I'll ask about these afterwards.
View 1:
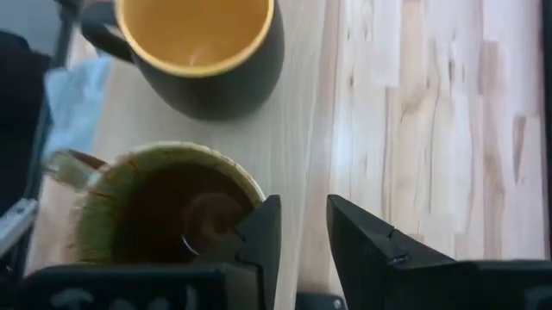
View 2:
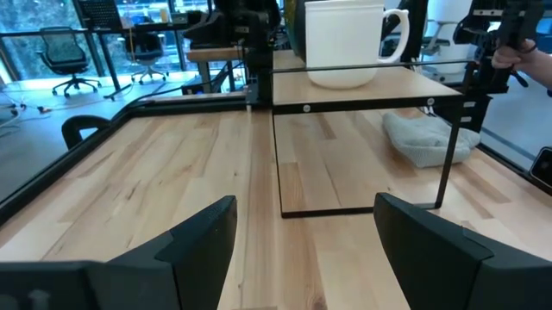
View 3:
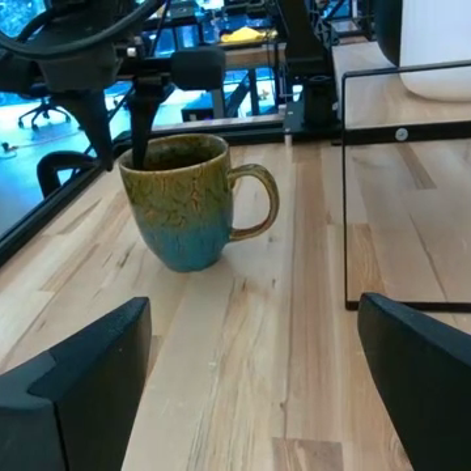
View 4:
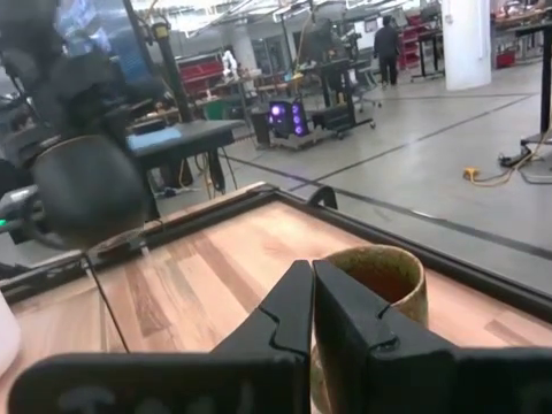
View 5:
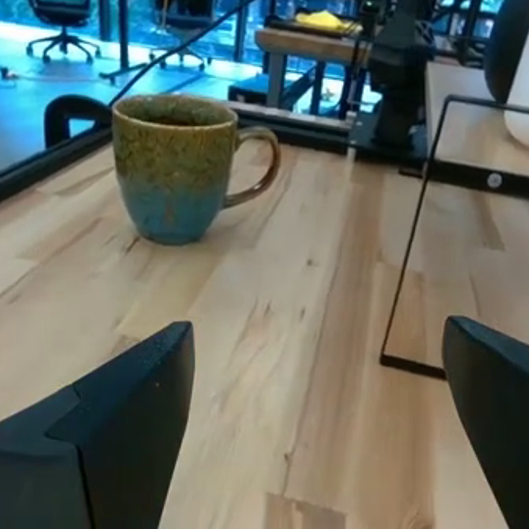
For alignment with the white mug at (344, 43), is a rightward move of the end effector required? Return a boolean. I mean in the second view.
true

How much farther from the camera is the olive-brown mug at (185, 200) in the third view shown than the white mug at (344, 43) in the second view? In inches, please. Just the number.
2.5

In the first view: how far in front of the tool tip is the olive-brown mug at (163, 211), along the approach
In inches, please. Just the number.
2.9

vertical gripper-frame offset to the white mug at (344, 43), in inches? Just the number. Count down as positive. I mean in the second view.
-2.7

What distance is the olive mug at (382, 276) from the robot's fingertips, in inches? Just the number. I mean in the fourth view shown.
10.2

